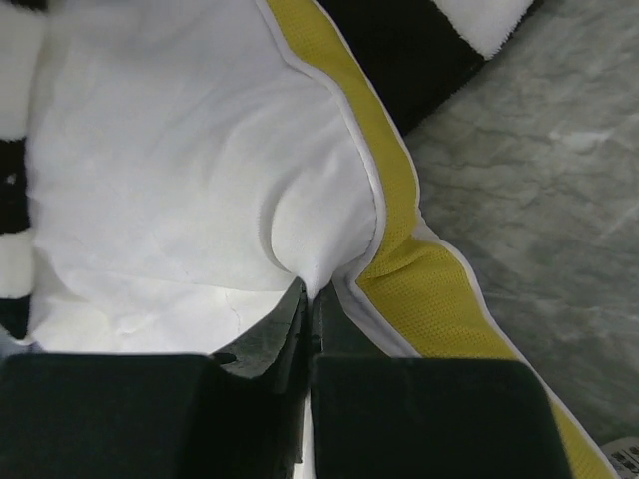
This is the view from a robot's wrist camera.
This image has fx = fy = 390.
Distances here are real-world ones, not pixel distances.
Question: distance the point at (249, 350) and the point at (164, 208)
Answer: Roughly 11.5 centimetres.

Question: Along the viewing direction, how far away is the point at (164, 208)?
Answer: Roughly 17.3 centimetres.

Question: Kindly provide the distance between the point at (293, 288) and the point at (25, 33).
Answer: Roughly 16.7 centimetres.

